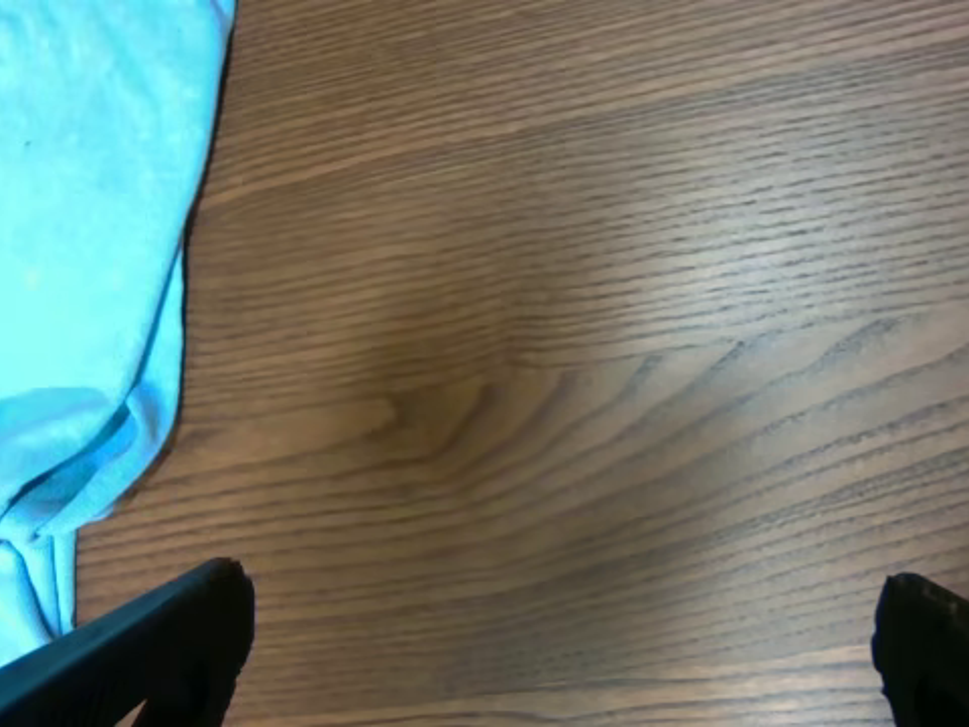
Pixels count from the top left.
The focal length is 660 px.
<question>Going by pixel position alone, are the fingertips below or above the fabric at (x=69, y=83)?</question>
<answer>Below</answer>
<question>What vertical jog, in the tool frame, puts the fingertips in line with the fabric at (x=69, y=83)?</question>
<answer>0.060 m up</answer>
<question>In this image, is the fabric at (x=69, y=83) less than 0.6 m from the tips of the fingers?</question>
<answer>Yes</answer>
